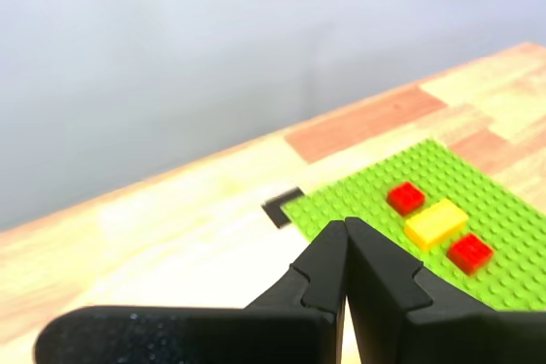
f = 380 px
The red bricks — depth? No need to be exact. 44 centimetres
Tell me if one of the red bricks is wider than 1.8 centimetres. yes
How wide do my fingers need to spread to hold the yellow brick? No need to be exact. 4 centimetres
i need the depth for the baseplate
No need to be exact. 44 centimetres
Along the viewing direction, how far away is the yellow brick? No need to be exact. 41 centimetres
